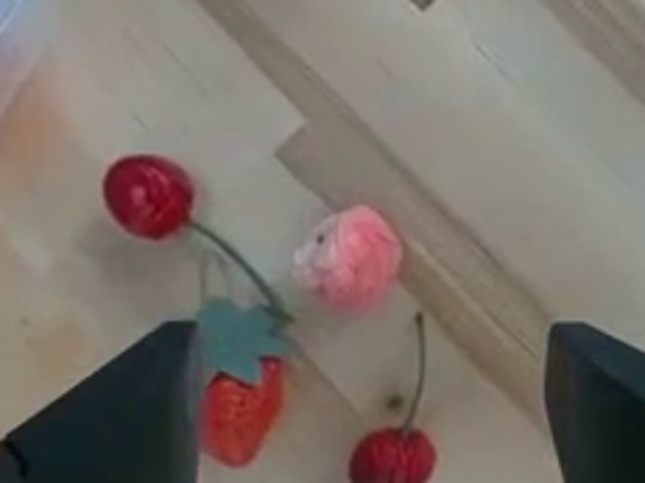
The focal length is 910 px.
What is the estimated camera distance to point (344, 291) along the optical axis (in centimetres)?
23.3

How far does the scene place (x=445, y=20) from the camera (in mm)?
250

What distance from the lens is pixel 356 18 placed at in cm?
25.3

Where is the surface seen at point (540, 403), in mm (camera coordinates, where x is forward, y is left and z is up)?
(246, -58, -43)

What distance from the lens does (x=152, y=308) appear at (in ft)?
0.85

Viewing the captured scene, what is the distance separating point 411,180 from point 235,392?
0.247 ft

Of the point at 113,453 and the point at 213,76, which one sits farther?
the point at 213,76

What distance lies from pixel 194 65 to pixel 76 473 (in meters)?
0.20

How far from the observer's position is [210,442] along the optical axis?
233 mm

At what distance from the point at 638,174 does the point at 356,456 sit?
10.6 cm

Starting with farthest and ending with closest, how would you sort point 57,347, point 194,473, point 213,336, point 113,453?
point 57,347
point 213,336
point 194,473
point 113,453

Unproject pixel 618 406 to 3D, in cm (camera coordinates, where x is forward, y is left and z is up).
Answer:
(8.9, -2.9, -1.6)

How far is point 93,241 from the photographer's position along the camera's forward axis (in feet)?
0.86

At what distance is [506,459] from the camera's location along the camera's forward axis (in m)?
0.25

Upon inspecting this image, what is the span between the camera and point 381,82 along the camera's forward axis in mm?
252

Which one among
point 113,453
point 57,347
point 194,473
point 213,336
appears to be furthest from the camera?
point 57,347

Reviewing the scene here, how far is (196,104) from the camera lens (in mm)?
258

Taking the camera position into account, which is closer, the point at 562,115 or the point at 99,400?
the point at 99,400

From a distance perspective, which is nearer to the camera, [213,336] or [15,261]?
[213,336]

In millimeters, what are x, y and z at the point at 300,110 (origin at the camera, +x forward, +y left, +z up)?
(255, 6, 37)

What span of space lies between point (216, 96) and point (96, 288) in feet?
0.21

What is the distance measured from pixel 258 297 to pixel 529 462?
0.09m

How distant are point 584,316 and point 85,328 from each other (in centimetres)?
13.9
